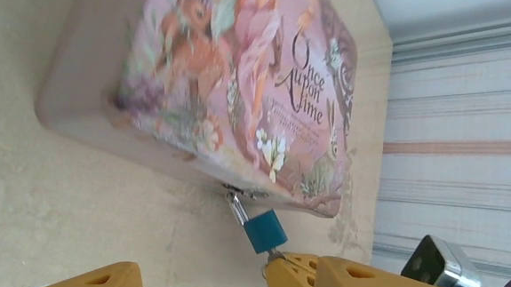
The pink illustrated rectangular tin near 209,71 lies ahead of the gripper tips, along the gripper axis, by 11 cm.
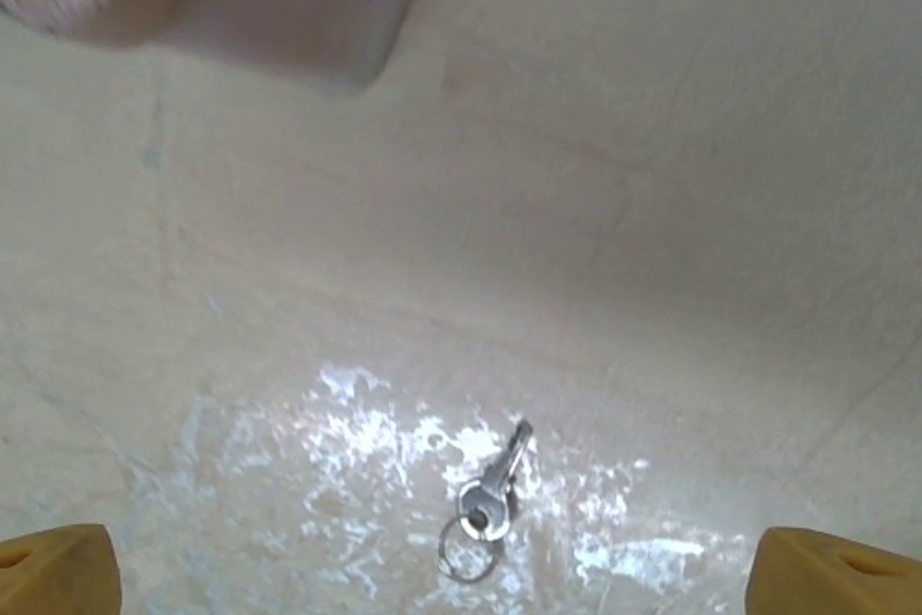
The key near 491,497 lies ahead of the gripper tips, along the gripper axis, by 7 cm.
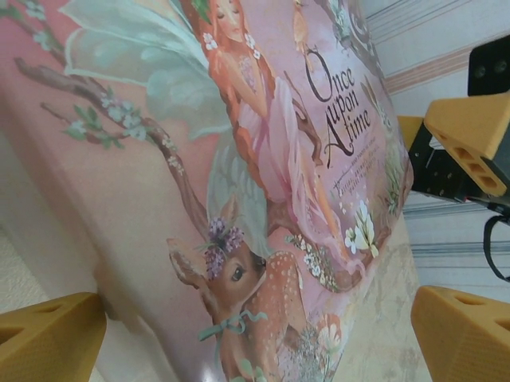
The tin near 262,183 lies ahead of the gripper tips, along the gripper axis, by 3 cm.
